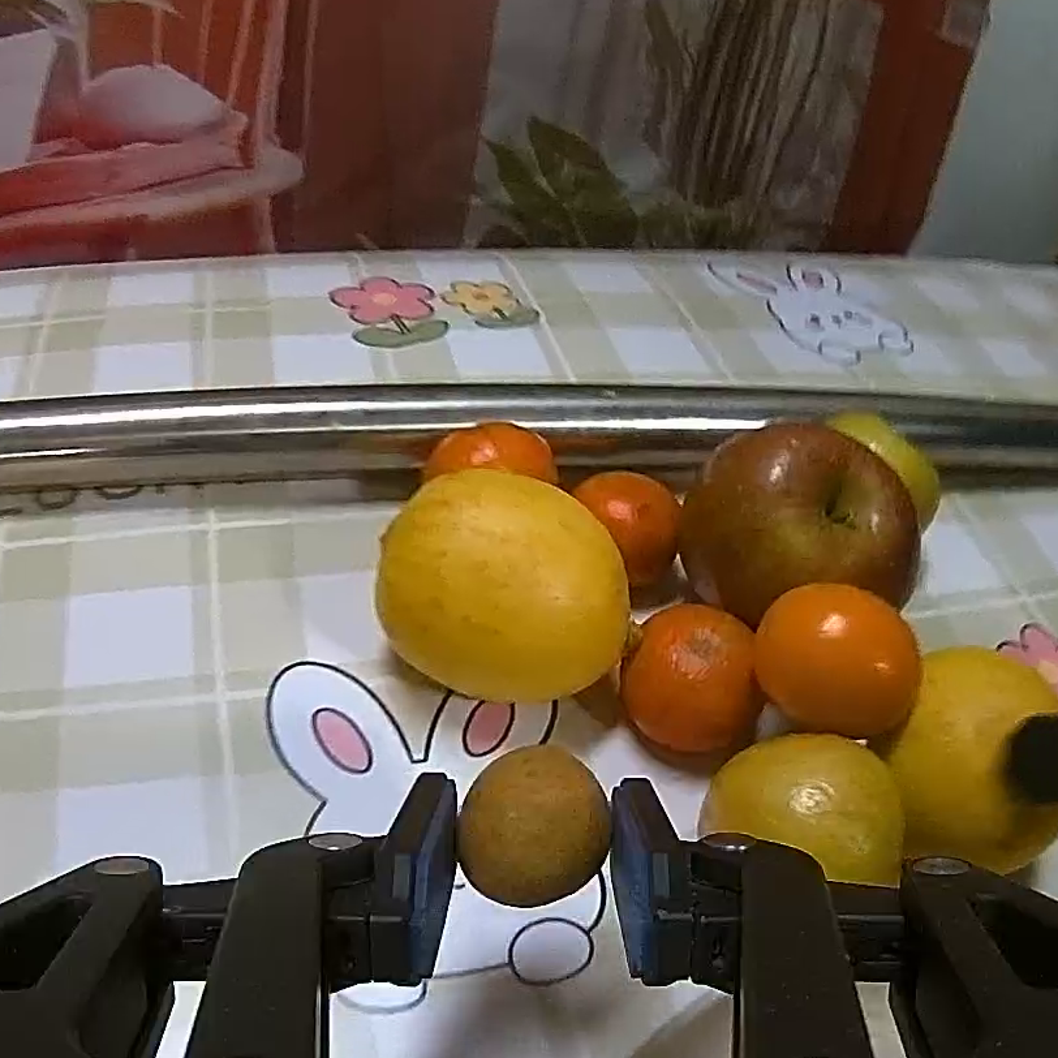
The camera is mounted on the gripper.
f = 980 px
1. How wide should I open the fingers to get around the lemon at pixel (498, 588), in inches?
roughly 2.4 in
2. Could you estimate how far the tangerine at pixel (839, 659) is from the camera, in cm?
It's roughly 20.7 cm from the lens.
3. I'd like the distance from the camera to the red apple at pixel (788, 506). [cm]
That's 23.7 cm.
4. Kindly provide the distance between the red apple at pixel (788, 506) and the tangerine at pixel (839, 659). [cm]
Around 4.6 cm.
